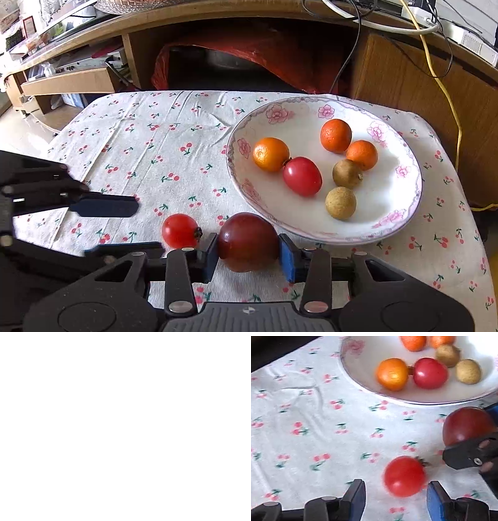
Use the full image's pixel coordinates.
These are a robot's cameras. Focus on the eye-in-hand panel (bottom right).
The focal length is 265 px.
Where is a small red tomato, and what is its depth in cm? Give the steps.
Pixel: (404, 475)
Opposite edges: (383, 481), (425, 471)
Size in pixels = √((425 - 383)² + (481 - 471)²) = 43 px
True size ≈ 2.9 cm
Distance from the camera = focal length × true size / size in pixels = 265 × 2.9 / 43 = 17.9 cm
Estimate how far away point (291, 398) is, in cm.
24.9
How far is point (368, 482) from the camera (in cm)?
19.0
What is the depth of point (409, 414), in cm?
23.6
